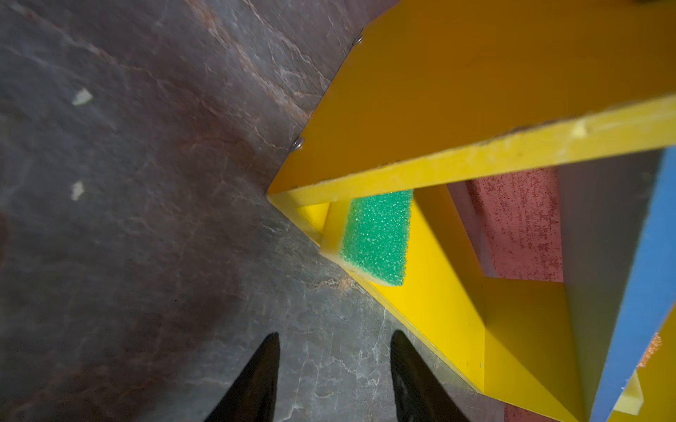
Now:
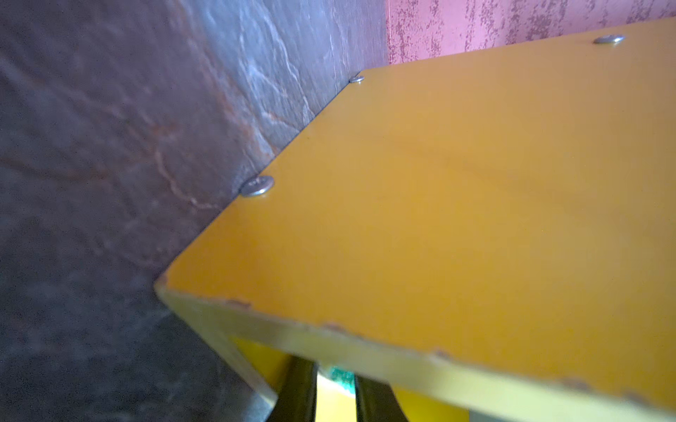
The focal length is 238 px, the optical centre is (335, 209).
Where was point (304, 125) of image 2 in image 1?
[324, 90]
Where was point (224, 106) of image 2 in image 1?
[274, 97]
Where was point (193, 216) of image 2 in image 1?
[275, 152]
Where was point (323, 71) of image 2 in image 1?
[329, 46]
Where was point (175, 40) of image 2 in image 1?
[247, 76]
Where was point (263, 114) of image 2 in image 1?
[294, 93]
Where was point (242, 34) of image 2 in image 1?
[272, 55]
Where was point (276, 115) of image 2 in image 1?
[302, 91]
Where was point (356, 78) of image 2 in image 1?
[358, 38]
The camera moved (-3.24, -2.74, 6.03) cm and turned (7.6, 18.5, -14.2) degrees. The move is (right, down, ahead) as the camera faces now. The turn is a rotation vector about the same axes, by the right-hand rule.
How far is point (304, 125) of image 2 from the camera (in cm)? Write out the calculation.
Same point in image 1: (324, 90)
Lens distortion: small, but non-square pixels can throw off triangulation
Depth by eye ≈ 11.3 cm
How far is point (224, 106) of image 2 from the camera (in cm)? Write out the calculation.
Same point in image 1: (274, 97)
Lens distortion: small, but non-square pixels can throw off triangulation
Depth by eye ≈ 6.9 cm
